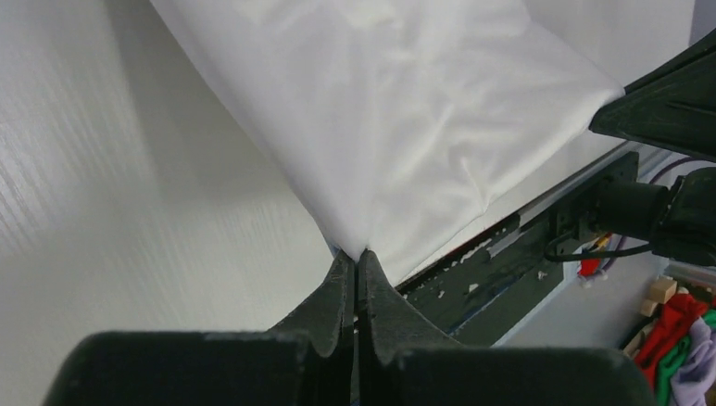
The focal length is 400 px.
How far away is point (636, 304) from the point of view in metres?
0.657

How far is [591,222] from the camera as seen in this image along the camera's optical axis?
0.455m

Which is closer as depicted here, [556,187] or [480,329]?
[480,329]

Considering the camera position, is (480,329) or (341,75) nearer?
(341,75)

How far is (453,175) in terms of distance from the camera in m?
0.202

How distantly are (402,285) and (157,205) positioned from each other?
184 mm

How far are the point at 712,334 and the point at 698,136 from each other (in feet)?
2.121

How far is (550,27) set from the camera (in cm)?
35.1

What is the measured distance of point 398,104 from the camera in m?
0.205

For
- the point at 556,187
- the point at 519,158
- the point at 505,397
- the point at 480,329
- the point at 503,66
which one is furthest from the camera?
the point at 556,187

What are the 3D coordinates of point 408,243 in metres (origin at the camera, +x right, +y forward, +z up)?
(0.022, 0.172, -0.017)

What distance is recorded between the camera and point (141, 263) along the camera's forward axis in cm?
19.1

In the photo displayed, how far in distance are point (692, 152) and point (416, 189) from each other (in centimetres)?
16.8

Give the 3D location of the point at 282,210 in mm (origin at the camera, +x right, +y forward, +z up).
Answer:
(-43, 230, -5)

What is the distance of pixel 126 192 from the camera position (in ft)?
0.592

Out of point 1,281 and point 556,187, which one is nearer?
point 1,281

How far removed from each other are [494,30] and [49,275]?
0.888ft

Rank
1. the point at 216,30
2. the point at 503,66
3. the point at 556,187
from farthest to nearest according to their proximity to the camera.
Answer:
the point at 556,187
the point at 503,66
the point at 216,30

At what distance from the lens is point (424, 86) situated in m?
0.217

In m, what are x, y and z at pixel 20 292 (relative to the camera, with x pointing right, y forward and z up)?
(-0.140, 0.165, -0.037)

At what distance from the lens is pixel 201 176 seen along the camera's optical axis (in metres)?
0.199

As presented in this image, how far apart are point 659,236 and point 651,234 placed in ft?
0.038

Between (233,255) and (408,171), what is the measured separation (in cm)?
10.5
